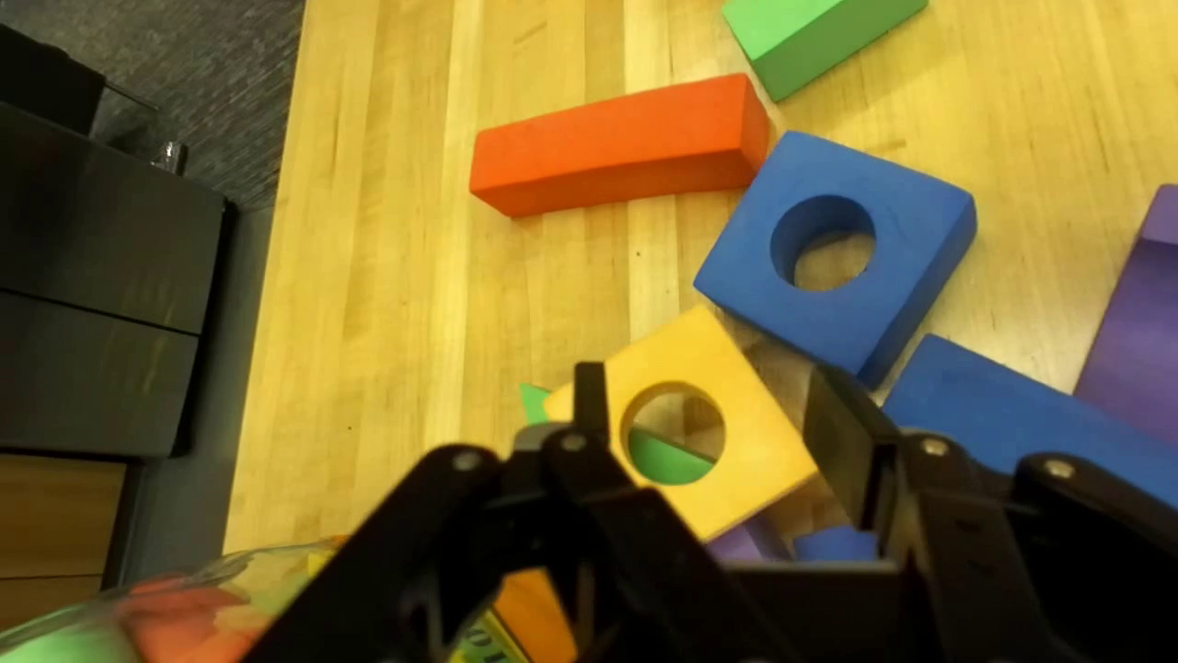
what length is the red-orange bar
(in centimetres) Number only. 15.6
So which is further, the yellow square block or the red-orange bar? red-orange bar
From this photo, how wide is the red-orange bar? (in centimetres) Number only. 4.9
